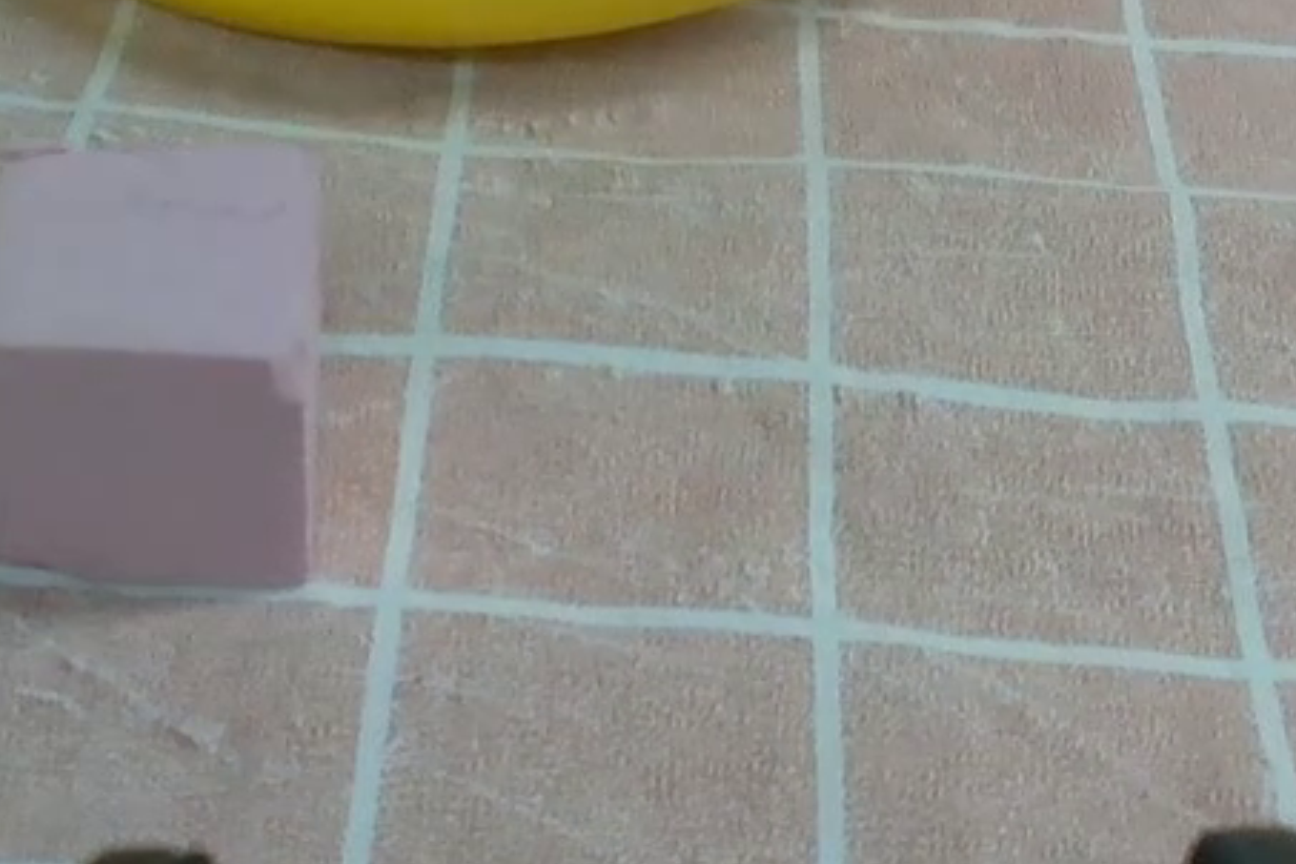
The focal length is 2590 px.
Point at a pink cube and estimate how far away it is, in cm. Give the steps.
Pixel: (150, 267)
Opposite edges: (150, 150), (150, 582)
Size in the image = 582 - 150 = 432 px
Physical size ≈ 4.7 cm
Depth = focal length · physical size / size in the image = 2590 · 4.7 / 432 = 28.2 cm
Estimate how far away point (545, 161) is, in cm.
34.4
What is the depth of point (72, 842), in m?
0.26
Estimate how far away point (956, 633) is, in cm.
28.7
